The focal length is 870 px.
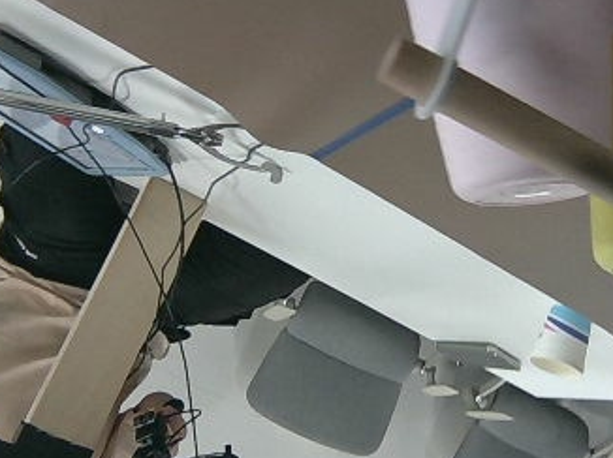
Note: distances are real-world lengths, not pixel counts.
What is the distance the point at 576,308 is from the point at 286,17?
0.444 metres

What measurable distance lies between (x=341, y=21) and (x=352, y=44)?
2.2 cm

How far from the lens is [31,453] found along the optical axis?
1230 mm

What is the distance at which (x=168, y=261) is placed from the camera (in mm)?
1355

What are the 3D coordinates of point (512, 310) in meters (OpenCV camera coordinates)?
(0.298, 0.119, 1.251)

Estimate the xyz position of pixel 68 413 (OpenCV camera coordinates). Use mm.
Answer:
(-336, 263, 1264)

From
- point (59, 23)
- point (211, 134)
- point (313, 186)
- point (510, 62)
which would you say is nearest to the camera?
point (510, 62)

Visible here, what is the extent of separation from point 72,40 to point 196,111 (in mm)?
157

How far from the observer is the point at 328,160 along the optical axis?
29.70 inches

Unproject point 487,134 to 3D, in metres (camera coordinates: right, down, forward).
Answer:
(0.051, -0.027, 0.242)

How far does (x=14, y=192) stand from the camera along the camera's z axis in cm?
156.1

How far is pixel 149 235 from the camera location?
4.410 ft

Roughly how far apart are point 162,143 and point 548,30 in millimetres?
932

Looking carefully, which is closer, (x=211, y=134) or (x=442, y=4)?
(x=442, y=4)

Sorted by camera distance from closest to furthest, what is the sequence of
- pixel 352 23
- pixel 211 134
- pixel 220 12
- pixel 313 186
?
pixel 352 23, pixel 220 12, pixel 211 134, pixel 313 186

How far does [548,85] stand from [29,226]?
1437mm

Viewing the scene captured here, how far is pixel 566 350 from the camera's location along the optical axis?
1.087 meters

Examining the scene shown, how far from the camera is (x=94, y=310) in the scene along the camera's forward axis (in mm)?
1314

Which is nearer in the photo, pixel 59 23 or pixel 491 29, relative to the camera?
pixel 491 29

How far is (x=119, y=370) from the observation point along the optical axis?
130.4 centimetres

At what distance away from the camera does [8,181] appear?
154.6 centimetres

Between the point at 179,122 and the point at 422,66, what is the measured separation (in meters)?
0.899

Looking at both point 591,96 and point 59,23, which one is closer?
point 591,96
